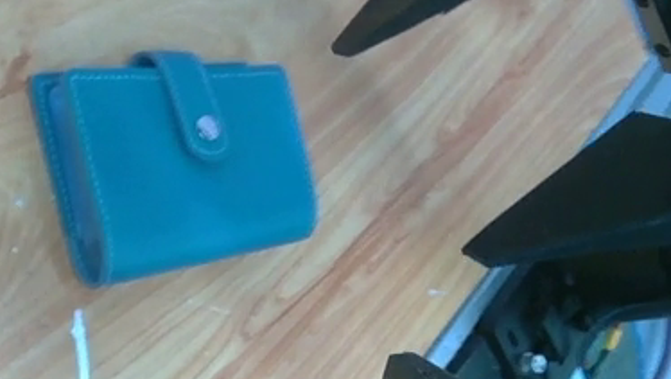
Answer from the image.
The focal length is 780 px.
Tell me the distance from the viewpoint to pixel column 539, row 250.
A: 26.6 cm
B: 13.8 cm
A
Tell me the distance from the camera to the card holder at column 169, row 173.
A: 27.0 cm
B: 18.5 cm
A
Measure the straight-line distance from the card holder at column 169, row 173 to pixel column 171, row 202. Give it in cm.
1.0 cm
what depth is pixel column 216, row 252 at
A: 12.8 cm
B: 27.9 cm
B
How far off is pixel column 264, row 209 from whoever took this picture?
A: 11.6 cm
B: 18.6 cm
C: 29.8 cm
C
